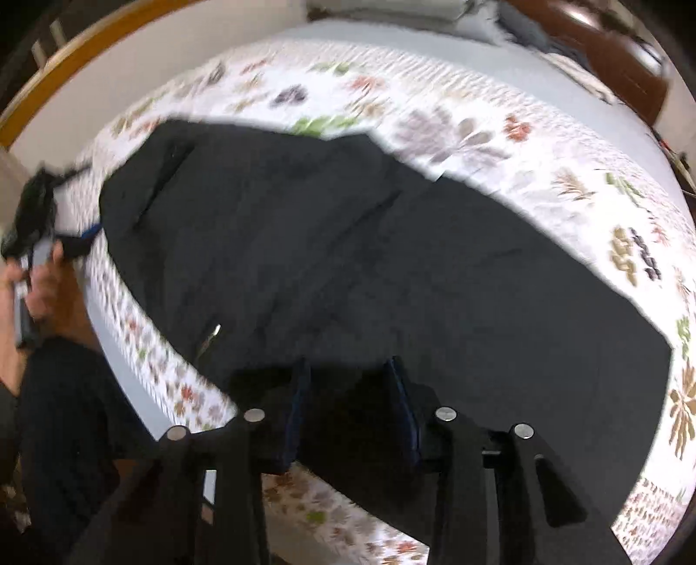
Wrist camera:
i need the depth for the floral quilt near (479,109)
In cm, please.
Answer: 33.9 centimetres from the camera.
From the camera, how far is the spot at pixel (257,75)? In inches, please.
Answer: It's roughly 16.3 inches from the lens.
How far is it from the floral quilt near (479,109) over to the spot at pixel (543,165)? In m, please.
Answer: The distance is about 0.165 metres.
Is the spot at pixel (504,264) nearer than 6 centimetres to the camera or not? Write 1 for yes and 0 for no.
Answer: 0
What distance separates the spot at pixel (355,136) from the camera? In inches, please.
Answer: 8.6 inches from the camera.
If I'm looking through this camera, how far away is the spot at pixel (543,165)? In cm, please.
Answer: Looks like 26.8 centimetres.
